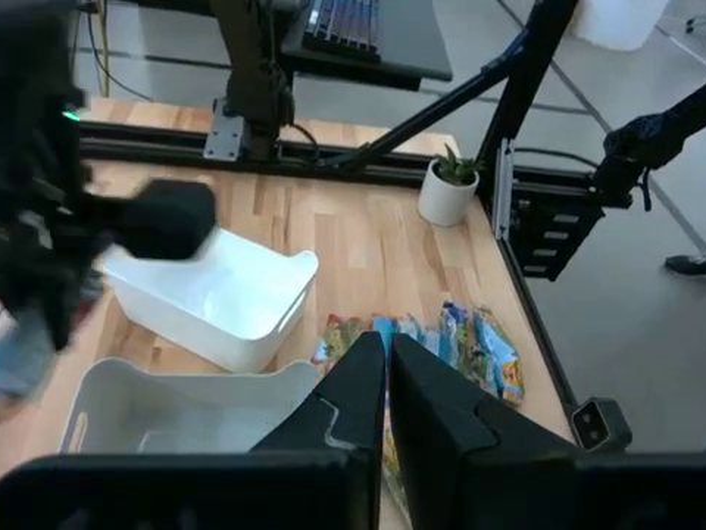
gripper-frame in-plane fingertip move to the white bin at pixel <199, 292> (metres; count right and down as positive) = -0.159, 0.135
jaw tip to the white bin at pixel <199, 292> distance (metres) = 0.414
